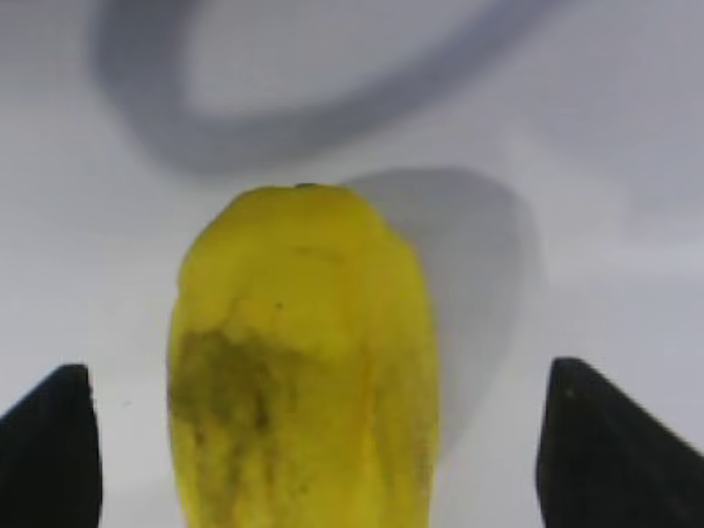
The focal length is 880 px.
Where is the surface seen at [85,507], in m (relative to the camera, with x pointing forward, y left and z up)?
(0.111, 0.034, -0.031)

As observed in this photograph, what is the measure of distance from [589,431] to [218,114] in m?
0.103

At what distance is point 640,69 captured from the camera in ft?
0.565

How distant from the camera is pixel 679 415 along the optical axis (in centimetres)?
16.9

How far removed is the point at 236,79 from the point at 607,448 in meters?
0.109

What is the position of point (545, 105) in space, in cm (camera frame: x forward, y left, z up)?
(17.2, -3.8, 3.1)

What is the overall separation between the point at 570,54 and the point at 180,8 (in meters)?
0.078

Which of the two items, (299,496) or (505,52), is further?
(505,52)

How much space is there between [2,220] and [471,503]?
0.107 m

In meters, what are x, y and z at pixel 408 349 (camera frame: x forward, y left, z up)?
(0.140, -0.009, -0.013)

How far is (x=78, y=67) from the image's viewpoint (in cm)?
17.4

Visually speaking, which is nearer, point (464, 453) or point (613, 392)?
point (613, 392)

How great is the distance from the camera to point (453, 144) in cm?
17.2

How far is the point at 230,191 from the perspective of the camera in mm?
173

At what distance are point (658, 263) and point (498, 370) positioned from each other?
0.037 m

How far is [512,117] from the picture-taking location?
0.172 metres

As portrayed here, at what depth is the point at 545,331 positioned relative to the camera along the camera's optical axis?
0.170 m

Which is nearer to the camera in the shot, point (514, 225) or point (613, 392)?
point (613, 392)

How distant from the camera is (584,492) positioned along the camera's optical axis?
102 mm

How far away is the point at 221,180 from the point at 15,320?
4.9 cm

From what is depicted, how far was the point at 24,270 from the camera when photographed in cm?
17.3
